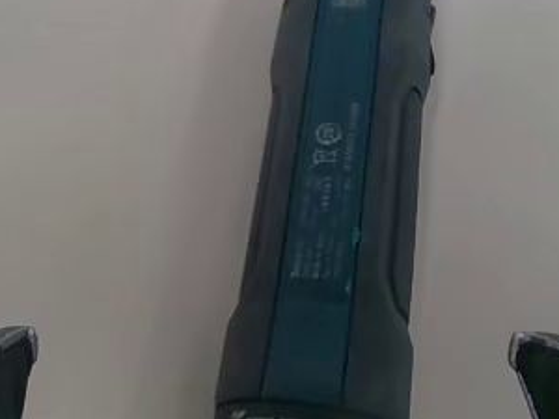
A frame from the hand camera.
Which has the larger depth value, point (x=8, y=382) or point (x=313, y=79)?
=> Point (x=313, y=79)
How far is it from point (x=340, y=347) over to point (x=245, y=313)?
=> 19 mm
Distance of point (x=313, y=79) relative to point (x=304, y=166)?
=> 23 mm
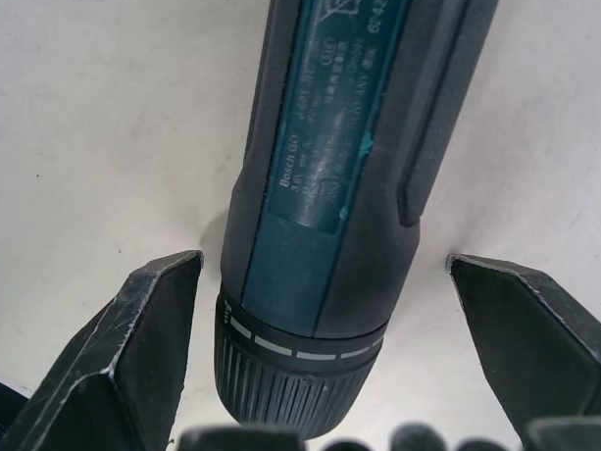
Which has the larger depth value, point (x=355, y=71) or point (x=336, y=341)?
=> Point (x=336, y=341)
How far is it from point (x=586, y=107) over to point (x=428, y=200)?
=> 38 mm
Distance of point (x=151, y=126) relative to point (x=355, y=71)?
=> 54 mm
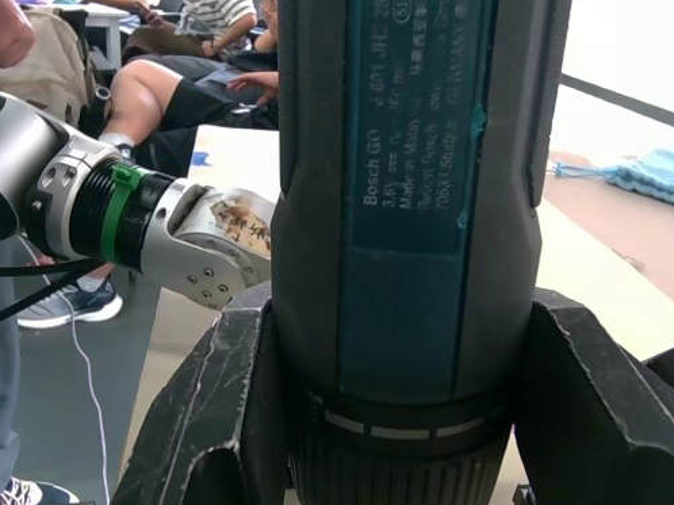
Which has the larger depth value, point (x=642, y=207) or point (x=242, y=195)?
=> Point (x=642, y=207)
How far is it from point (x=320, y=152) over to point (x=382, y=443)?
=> 40 mm
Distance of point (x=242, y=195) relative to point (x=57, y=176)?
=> 92 mm
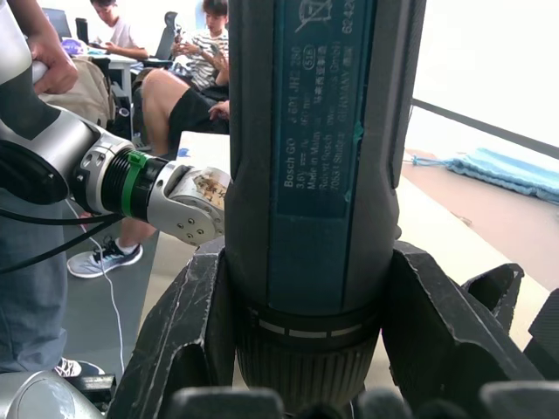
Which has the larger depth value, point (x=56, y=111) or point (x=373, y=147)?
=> Point (x=56, y=111)
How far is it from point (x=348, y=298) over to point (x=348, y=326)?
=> 7 mm
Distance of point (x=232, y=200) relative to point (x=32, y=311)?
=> 926 mm
